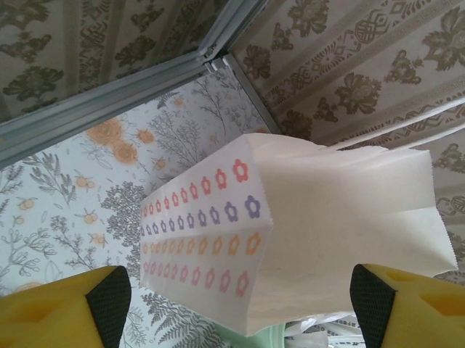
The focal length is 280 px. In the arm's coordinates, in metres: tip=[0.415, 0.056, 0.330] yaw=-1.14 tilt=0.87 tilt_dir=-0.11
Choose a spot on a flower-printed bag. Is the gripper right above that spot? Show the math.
Flower-printed bag: at (341, 225)
Where the gripper would land: (107, 259)
Error right in the picture: about 0.135 m
Error up in the picture: about 0.027 m
Picture right, in the arm's axes = (cos(yaw), sin(yaw)) = (cos(-1.14), sin(-1.14)) = (0.418, -0.909)
Picture up, in the arm's axes = (-sin(yaw), cos(yaw)) = (0.909, 0.418)
Move = error right * picture right + error up * picture up = 0.135 * (0.418, -0.909) + 0.027 * (0.909, 0.418) = (0.081, -0.111) m
New position = tip + move = (0.415, 0.056) + (0.081, -0.111) = (0.496, -0.055) m
Length of the move = sqrt(0.081^2 + (-0.111)^2) = 0.137 m
Lined up (within 0.02 m)? 0.137 >= 0.02, so no
